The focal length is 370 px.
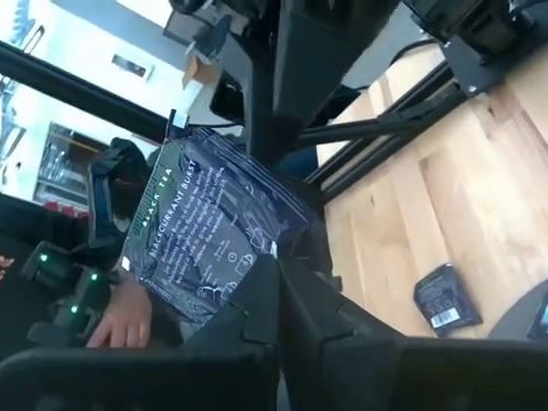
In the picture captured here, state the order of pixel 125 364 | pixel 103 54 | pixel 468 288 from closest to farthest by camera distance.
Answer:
pixel 125 364
pixel 468 288
pixel 103 54

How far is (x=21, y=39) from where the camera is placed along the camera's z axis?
372.4 cm

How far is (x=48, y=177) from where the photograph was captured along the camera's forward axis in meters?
4.138

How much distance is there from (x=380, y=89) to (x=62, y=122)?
4.319 metres

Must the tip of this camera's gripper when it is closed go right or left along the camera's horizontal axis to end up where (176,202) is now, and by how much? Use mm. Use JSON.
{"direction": "left", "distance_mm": 35}

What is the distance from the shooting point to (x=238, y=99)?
24.1 cm

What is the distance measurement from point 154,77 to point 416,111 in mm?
4643

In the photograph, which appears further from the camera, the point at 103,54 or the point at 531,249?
the point at 103,54

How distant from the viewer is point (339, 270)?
24.09 inches

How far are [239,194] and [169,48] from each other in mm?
4959

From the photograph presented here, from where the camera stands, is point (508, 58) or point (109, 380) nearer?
point (109, 380)

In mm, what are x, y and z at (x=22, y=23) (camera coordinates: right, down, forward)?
(-2689, -1950, 3697)

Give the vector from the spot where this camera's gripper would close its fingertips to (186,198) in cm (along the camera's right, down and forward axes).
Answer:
(-3.1, -2.2, 1.7)

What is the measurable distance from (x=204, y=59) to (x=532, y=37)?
452.1 centimetres

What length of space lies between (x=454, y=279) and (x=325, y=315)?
41.4 cm

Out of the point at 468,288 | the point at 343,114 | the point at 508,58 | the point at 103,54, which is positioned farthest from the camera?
the point at 103,54

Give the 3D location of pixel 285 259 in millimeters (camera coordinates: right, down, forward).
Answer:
(3, 15, 101)

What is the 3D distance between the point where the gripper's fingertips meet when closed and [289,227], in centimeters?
1.5

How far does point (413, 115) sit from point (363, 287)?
257mm

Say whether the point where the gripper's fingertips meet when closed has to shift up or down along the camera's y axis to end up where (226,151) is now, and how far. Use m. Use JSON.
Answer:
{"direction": "up", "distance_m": 0.038}

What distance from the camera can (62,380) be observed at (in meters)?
0.033

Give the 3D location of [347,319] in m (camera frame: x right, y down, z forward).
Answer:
(0.013, 0.021, 0.069)

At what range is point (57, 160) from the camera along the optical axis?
13.529ft

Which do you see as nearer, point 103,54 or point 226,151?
point 226,151

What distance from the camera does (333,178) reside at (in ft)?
2.274

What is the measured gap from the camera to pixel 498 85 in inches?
19.36

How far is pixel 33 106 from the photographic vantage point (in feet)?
12.776
